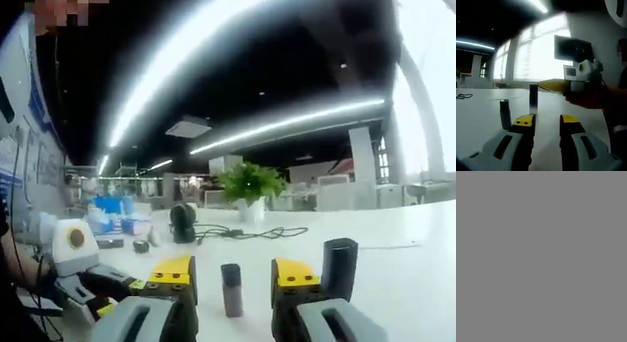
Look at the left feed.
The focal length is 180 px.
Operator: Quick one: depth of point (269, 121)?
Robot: 395.2 centimetres
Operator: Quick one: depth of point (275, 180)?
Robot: 88.8 centimetres
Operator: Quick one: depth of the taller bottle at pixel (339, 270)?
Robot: 11.2 centimetres
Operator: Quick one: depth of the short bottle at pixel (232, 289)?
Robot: 18.5 centimetres
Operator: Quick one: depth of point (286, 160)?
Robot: 492.6 centimetres
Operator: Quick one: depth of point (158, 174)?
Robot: 517.9 centimetres
